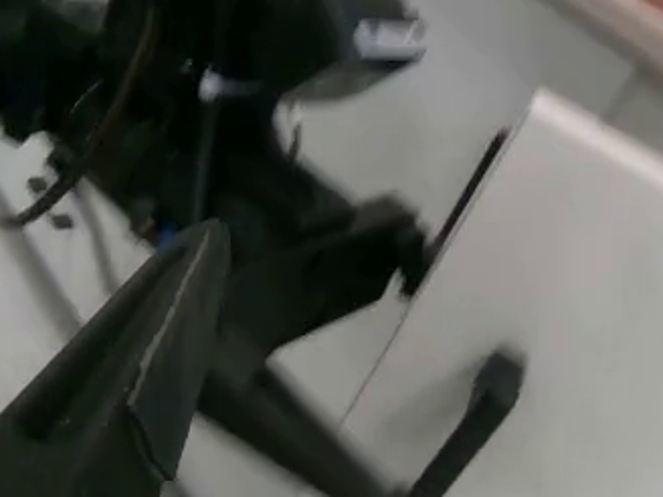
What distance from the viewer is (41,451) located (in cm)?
7.7

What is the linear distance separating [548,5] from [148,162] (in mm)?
249

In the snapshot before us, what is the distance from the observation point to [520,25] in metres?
0.385

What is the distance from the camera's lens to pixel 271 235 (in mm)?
231

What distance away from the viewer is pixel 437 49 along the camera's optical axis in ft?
1.442

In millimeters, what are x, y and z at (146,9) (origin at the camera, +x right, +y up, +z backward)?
(-59, 78, -226)

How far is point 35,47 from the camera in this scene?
0.875 ft

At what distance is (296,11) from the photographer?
0.198 meters

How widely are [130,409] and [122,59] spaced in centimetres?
18.2

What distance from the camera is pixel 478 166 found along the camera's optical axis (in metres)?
0.421

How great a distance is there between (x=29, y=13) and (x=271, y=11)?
0.117 metres

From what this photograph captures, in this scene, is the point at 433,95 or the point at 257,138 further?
the point at 433,95

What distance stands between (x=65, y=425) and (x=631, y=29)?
34.2cm

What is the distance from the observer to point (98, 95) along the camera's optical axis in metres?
0.255

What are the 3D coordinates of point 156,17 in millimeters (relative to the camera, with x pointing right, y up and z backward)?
(-55, 75, -224)

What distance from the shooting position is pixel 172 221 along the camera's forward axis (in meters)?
0.241

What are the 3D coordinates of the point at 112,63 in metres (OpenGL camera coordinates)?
(-0.075, 0.064, -0.244)

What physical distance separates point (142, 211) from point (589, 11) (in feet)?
0.849

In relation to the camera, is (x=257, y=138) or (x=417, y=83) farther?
(x=417, y=83)

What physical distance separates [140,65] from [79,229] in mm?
657
